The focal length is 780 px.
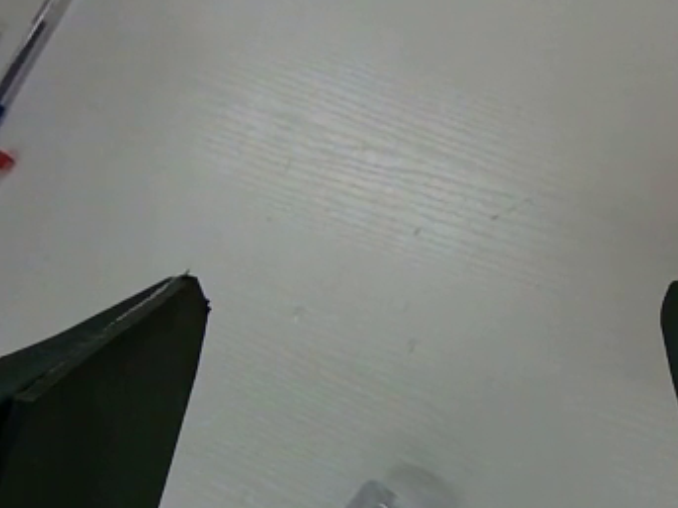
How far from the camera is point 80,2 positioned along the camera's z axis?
42.1 cm

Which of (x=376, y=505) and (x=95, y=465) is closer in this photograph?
(x=95, y=465)

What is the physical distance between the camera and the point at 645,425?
308 mm

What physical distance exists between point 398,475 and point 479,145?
0.148 meters

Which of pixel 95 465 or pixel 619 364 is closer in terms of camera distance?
pixel 95 465

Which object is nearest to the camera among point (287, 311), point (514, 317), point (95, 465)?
point (95, 465)

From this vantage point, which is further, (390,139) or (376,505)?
(390,139)

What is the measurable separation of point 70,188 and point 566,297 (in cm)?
24.2

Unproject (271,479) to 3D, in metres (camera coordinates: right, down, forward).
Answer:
(-0.027, 0.093, 0.338)

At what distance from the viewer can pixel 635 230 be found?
1.071ft

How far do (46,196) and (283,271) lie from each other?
0.129 meters

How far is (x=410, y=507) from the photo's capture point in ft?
1.057

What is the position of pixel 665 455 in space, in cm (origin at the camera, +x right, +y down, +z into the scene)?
(13.0, 8.0, 30.3)

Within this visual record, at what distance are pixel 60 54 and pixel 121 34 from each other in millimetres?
34

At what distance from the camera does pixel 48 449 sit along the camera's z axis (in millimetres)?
99

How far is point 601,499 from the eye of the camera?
12.04 inches

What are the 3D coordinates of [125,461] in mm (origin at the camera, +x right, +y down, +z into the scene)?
(-31, 30, 122)

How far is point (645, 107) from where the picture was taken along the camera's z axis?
0.338 metres

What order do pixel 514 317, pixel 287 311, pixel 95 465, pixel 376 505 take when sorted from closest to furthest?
1. pixel 95 465
2. pixel 376 505
3. pixel 514 317
4. pixel 287 311

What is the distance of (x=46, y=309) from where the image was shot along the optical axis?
1.251 feet

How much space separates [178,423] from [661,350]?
23.2cm

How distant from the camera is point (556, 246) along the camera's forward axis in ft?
1.092

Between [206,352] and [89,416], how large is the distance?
0.250 metres
